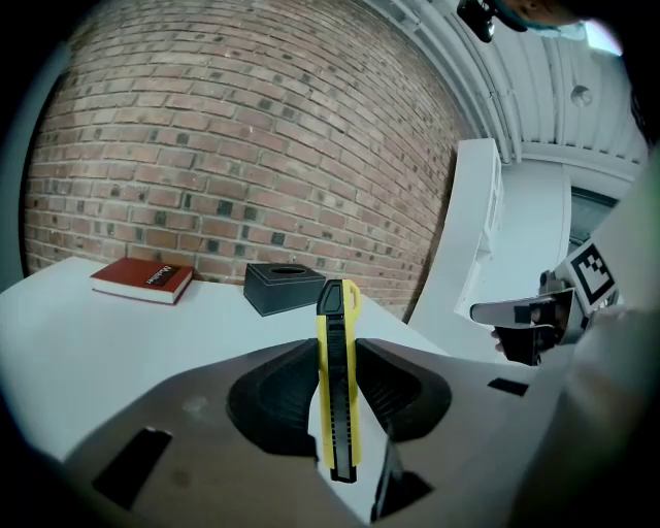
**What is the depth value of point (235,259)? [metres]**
0.435

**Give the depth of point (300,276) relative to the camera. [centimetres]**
41.0

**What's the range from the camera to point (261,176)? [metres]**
0.400

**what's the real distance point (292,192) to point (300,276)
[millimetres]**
269

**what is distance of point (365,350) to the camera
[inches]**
3.4

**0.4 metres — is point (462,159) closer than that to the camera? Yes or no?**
No

